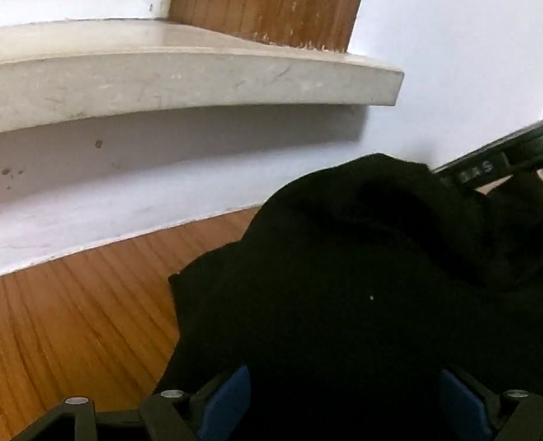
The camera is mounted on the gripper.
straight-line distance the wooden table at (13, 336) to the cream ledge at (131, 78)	11.9 centimeters
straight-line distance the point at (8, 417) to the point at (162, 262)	12.0 centimeters
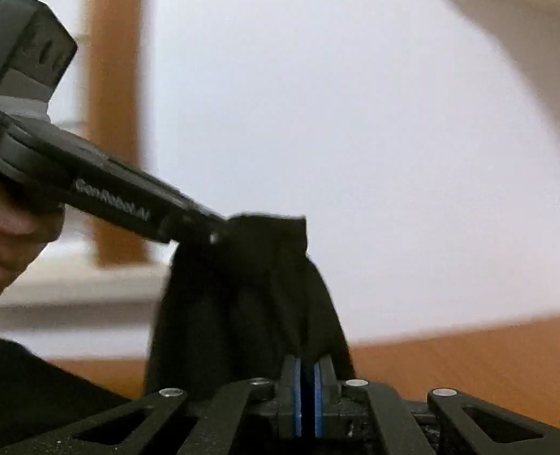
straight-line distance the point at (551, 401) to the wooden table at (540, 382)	4.8 centimeters
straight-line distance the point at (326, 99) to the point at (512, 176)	33.1 centimeters
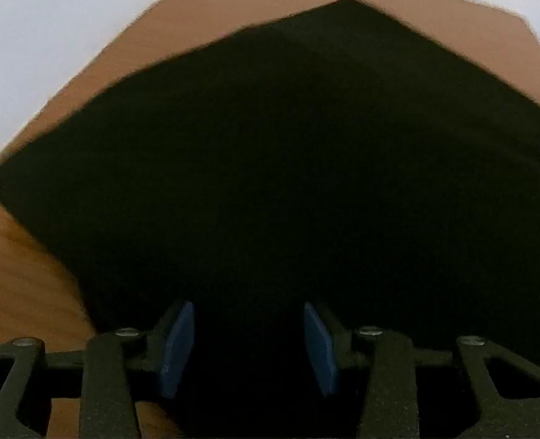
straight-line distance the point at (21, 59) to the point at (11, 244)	11.8 centimeters
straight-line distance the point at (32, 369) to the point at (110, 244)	12.8 centimeters
